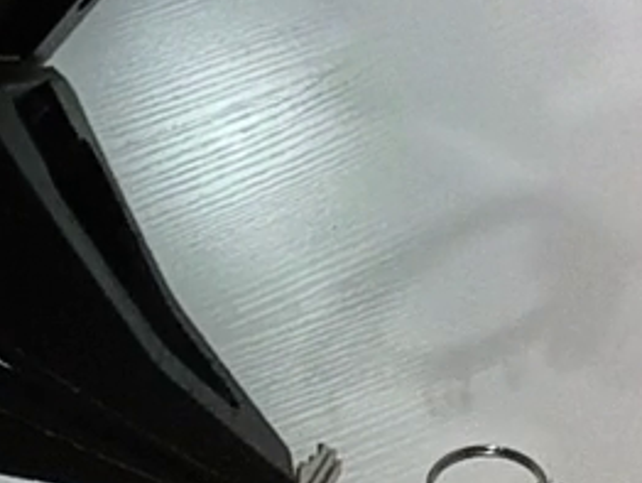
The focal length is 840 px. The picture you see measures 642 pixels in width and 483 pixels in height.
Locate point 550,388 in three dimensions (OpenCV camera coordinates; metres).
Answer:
(0.109, 0.071, 0.386)

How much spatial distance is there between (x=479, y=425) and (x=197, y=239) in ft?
0.527

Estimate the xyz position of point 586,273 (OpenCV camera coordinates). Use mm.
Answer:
(131, 18, 402)

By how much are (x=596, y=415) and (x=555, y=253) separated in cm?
8.1

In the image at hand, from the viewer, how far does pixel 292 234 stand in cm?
40.5

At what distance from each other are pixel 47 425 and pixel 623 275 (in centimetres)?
34.8

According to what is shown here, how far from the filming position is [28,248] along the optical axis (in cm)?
9.0

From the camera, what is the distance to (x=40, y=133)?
0.122m

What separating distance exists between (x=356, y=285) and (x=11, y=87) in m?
0.307

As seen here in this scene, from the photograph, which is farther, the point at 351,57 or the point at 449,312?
the point at 351,57

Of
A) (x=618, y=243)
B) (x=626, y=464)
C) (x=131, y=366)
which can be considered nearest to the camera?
(x=131, y=366)

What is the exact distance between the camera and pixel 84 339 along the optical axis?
0.098 m

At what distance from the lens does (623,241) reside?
0.407m

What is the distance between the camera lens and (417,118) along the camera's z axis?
16.67 inches

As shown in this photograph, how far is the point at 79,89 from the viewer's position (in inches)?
16.72

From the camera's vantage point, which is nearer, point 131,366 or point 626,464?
point 131,366

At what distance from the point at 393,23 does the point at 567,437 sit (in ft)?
0.756

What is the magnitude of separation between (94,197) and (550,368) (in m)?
0.304

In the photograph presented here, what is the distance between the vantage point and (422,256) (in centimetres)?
40.4

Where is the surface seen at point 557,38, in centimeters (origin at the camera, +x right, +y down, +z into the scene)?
(13.1, -10.8, 43.8)

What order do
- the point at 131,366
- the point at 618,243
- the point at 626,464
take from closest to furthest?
the point at 131,366
the point at 626,464
the point at 618,243

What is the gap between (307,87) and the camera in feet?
1.402

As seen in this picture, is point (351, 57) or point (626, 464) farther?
point (351, 57)
